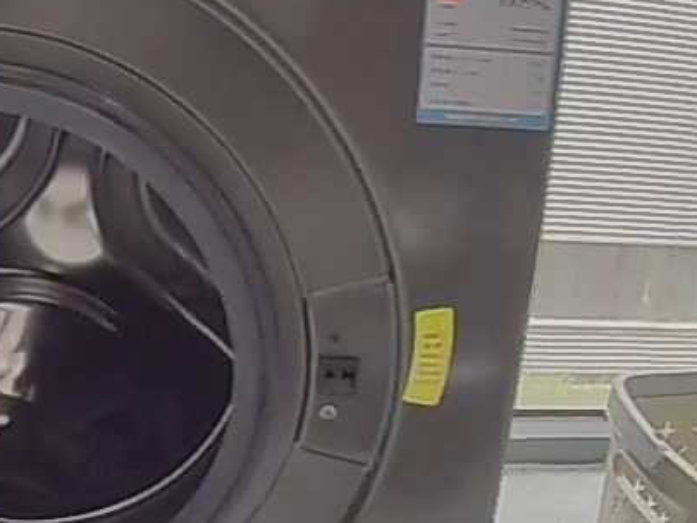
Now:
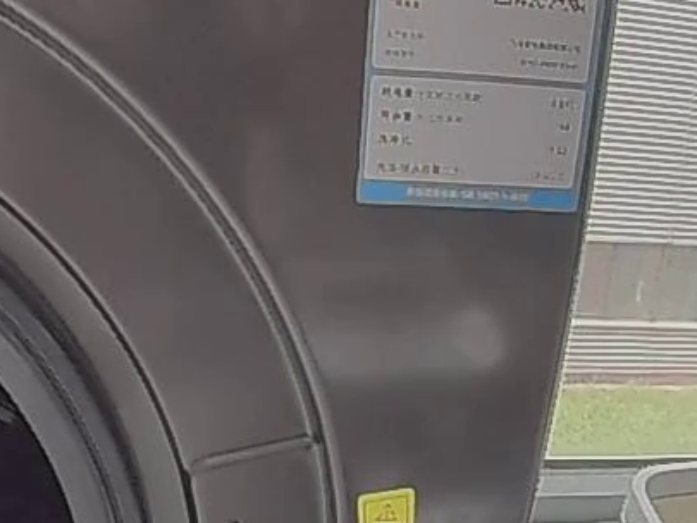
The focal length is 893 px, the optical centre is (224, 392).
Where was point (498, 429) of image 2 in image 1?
[500, 294]
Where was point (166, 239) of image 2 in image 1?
[300, 146]
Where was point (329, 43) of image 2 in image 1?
[401, 29]
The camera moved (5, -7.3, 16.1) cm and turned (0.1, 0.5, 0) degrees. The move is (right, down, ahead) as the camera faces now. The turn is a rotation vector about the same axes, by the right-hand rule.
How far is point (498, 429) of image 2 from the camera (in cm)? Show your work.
In image 1: (500, 294)
Lens distortion: too large to triangulate
Estimated depth ≈ 27.9 cm
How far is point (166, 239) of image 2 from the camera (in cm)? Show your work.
In image 1: (300, 146)
Lens distortion: small
With the camera's turn undone = (300, 146) rotated by (-0.1, -0.5, 0) degrees = (292, 148)
Parallax in x = 292 − 166 = 126 px
Pixels from centre = 292 − 224 = 68 px
Depth = (focal length × move right − pixels from centre × move ahead) ÷ parallax = (893 × 5 − 68 × 16.1) ÷ 126 = (4465 − 1094.8) ÷ 126 = 3370.2 ÷ 126 = 26.7 cm
